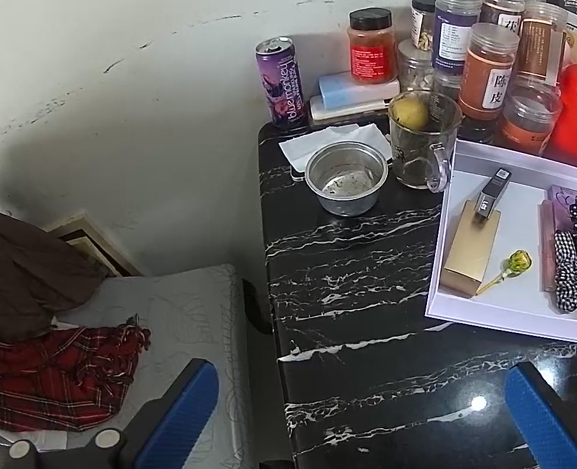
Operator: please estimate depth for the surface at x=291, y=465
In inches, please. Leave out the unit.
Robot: 33.3
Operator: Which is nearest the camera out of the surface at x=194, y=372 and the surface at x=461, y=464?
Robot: surface at x=194, y=372
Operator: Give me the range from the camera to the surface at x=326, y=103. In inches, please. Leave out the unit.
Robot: 19.9
